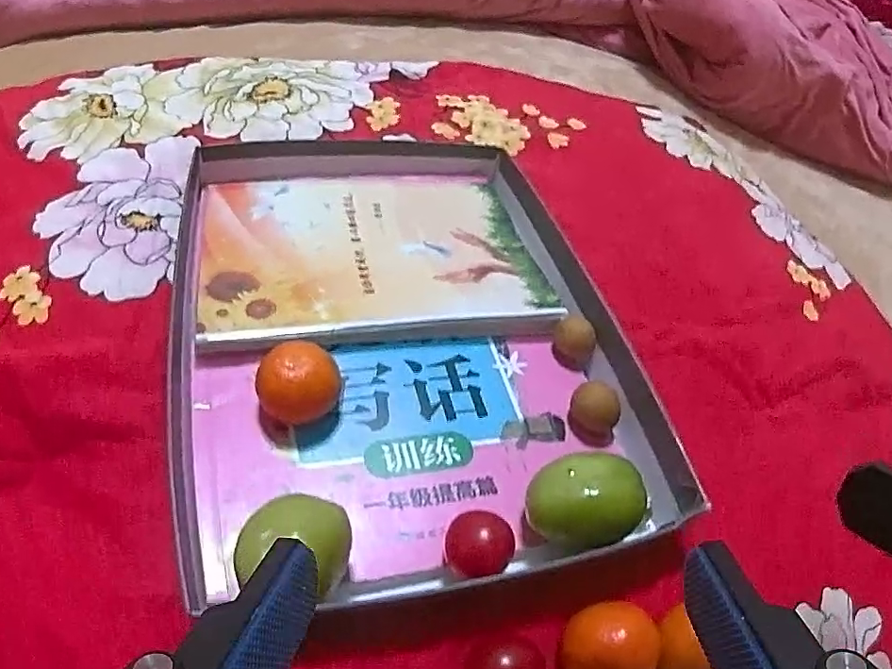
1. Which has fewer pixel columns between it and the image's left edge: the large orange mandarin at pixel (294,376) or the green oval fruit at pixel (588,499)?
the large orange mandarin
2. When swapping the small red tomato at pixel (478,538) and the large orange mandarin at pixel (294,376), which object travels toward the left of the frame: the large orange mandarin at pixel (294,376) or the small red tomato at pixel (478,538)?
the small red tomato
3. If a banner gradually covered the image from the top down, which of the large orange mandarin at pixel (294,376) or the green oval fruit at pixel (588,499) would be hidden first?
the large orange mandarin
